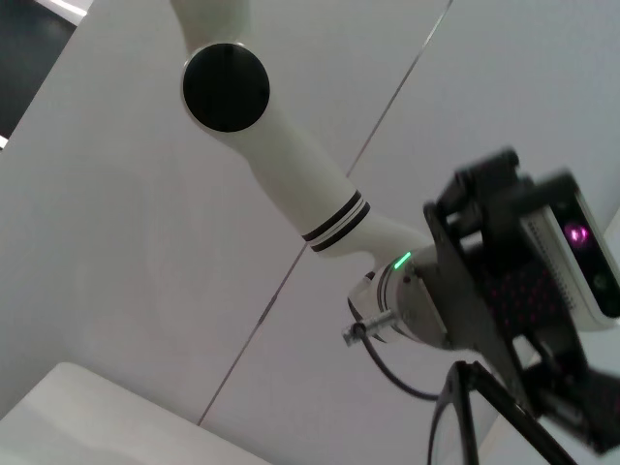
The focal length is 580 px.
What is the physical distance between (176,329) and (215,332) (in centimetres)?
4.6

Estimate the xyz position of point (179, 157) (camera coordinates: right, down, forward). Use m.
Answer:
(-0.155, -0.087, 0.667)

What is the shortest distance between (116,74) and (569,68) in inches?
20.43

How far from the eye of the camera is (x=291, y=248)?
69.6 cm

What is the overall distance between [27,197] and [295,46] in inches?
13.40

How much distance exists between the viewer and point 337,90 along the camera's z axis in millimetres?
677

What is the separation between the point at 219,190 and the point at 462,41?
1.082 ft

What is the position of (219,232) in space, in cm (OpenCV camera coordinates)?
(-11.4, -0.2, 68.7)

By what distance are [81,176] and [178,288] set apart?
0.165 meters

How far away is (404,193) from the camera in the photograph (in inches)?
27.74

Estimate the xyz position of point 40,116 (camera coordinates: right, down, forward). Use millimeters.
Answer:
(-295, -125, 632)

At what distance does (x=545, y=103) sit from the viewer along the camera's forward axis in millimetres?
708

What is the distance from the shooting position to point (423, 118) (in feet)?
2.284

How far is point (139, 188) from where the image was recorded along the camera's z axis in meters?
0.665

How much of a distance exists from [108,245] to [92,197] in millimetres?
57

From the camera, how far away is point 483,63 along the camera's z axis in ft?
2.273

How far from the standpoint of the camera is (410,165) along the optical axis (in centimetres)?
70.1

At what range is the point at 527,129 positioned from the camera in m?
0.714
